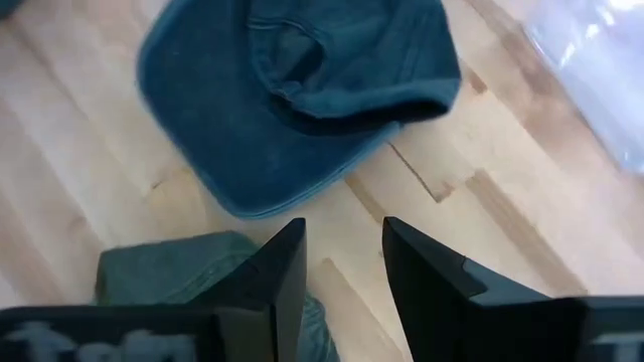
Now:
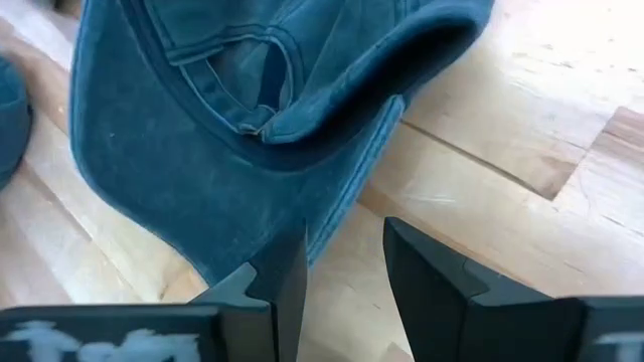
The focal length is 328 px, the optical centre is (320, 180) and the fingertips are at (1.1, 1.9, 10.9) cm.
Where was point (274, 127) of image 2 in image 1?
[305, 102]
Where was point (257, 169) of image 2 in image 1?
[277, 121]
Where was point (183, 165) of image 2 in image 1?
[218, 97]
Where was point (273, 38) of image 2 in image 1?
[320, 41]
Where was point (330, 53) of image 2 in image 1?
[353, 72]
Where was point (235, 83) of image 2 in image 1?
[276, 54]
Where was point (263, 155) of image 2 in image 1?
[285, 114]
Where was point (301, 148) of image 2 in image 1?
[317, 121]
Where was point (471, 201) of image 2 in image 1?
[401, 192]
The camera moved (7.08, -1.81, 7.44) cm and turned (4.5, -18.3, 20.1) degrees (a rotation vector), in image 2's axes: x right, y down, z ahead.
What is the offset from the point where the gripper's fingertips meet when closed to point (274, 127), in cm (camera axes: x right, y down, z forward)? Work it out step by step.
In image 1: (305, 102)
Lens distortion: small
Corrected for the turn = (305, 102) rotated by (-4.5, 18.3, -20.1) degrees = (387, 118)
Parallax in x = 387 - 274 = 113 px
Pixels from centre = 387 - 320 = 67 px
Depth = (focal length * move right - pixels from centre * move ahead) / parallax = (328 * 7.08 - 67 * 7.44) / 113 = (2322.24 - 498.48) / 113 = 1823.76 / 113 = 16.1 cm
Right of the camera = (x - centre x) * depth / focal length = (274 - 320) * 16.1 / 328 = -2.3 cm
Down from the camera = (y - centre y) * depth / focal length = (127 - 180) * 16.1 / 328 = -2.6 cm
Offset = (right, down, depth) - fingertips = (-2.3, -2.6, 16.1) - (1.1, 1.9, 10.9) = (-3.4, -4.5, 5.2) cm
Between the fingers? no
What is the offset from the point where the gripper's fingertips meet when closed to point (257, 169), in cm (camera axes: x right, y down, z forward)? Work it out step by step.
In image 1: (277, 121)
Lens distortion: small
Corrected for the turn = (277, 121) rotated by (-4.5, 18.3, -20.1) degrees = (367, 147)
Parallax in x = 367 - 257 = 110 px
Pixels from centre = 367 - 320 = 47 px
Depth = (focal length * move right - pixels from centre * move ahead) / parallax = (328 * 7.08 - 47 * 7.44) / 110 = (2322.24 - 349.68) / 110 = 1972.56 / 110 = 17.9 cm
Right of the camera = (x - centre x) * depth / focal length = (257 - 320) * 17.9 / 328 = -3.4 cm
Down from the camera = (y - centre y) * depth / focal length = (169 - 180) * 17.9 / 328 = -0.6 cm
Offset = (right, down, depth) - fingertips = (-3.4, -0.6, 17.9) - (1.1, 1.9, 10.9) = (-4.5, -2.5, 7.0) cm
Between the fingers? no
